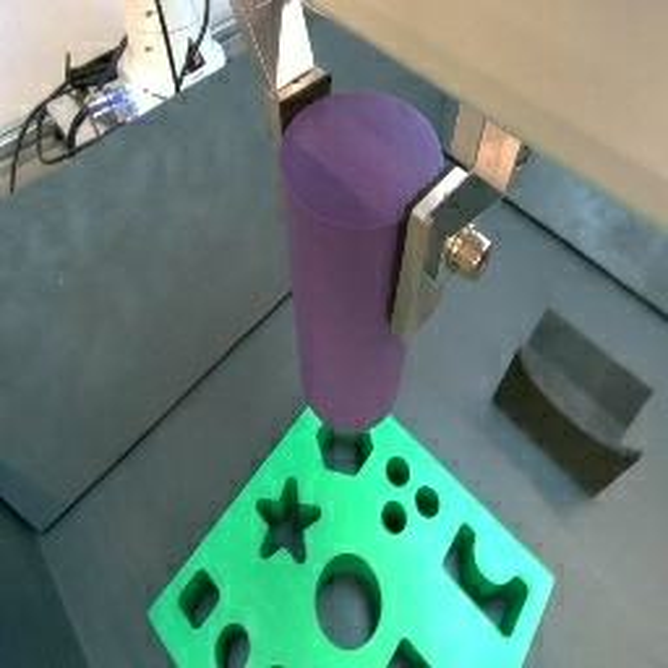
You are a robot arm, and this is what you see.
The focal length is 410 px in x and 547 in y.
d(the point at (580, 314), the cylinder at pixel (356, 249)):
19 inches
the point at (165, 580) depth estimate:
14 inches
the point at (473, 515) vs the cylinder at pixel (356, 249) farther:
The point at (473, 515)
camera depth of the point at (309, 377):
7 inches
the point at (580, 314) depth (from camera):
20 inches
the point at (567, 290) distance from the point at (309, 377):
19 inches
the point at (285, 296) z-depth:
20 inches
